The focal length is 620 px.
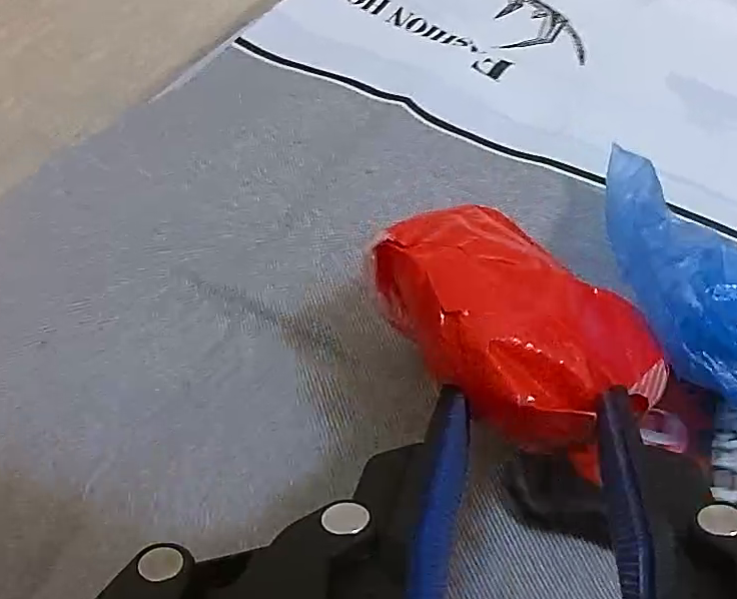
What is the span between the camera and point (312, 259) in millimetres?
208

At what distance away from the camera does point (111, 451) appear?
161 mm

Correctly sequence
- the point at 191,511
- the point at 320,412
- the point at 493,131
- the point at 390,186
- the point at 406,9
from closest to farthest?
the point at 191,511 < the point at 320,412 < the point at 390,186 < the point at 493,131 < the point at 406,9

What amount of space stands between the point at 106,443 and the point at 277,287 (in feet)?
0.244

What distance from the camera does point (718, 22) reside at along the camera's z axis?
36.7cm

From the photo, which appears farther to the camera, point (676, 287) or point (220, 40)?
point (220, 40)

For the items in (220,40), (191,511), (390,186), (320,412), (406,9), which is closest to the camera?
(191,511)

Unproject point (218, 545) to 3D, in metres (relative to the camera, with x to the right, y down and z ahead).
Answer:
(-0.041, 0.062, 0.147)

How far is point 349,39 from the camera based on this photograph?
0.975ft

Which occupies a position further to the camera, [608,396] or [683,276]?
[683,276]

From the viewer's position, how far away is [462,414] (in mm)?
115

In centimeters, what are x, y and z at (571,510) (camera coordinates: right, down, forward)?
(5.0, 5.6, 14.9)

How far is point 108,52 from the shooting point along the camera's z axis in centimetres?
22.7

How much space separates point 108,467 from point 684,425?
0.161m

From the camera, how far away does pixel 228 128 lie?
0.814 feet

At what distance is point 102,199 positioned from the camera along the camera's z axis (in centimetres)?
21.9

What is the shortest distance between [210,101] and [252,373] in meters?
0.137

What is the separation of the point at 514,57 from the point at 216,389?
23.8 cm

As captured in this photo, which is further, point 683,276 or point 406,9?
point 406,9

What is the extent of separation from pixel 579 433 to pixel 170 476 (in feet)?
0.353

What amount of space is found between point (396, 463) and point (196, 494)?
0.263 feet

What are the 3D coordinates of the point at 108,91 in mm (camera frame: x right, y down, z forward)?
(-116, -83, 238)

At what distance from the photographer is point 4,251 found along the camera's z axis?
19.9 centimetres
